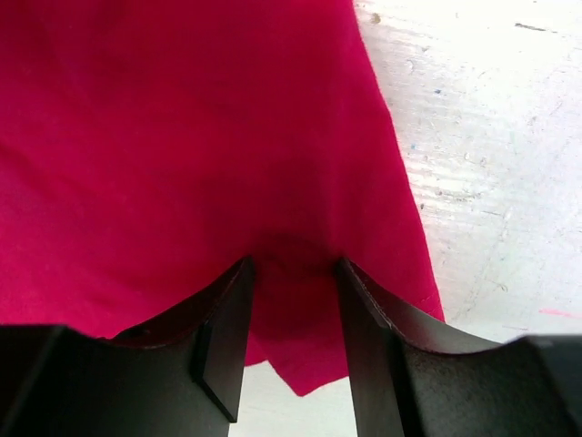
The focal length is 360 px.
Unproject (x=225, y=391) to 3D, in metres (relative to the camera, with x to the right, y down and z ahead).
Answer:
(-0.019, 0.044, 0.094)

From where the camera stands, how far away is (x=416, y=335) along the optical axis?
72mm

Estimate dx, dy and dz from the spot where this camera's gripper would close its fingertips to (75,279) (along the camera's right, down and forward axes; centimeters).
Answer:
(-9.9, 0.7, 1.0)

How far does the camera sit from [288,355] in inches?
6.53

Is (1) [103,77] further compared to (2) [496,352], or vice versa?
(1) [103,77]

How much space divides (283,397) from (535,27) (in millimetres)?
192

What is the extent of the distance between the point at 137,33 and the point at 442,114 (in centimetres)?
10.6

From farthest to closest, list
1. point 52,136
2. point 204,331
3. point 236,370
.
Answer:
point 52,136, point 236,370, point 204,331

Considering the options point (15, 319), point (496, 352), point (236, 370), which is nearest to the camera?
point (496, 352)

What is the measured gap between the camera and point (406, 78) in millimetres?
119

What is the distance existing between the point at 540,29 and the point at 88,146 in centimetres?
15.9

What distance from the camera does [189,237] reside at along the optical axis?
0.15 meters

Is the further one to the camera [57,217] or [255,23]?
[57,217]

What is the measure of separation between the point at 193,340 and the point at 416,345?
42 mm

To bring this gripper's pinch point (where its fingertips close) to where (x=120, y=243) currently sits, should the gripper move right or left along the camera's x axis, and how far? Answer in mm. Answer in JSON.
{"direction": "left", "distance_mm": 74}

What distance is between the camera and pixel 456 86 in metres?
0.12

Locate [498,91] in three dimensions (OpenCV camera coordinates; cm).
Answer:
(6.7, -4.4, 11.9)

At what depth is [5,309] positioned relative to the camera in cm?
16.9

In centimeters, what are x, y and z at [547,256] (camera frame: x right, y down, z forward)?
(10.1, 1.3, 14.3)

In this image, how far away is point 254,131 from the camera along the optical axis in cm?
12.8

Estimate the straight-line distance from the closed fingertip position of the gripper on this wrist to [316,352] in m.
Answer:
0.04

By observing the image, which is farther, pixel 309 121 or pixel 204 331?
pixel 309 121

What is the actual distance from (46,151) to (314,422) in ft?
0.60

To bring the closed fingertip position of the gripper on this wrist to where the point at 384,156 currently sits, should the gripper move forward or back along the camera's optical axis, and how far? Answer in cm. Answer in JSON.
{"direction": "back", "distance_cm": 2.1}

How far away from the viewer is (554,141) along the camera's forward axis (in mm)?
124

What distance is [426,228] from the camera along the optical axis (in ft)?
0.47

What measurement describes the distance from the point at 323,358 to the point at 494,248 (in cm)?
8.8
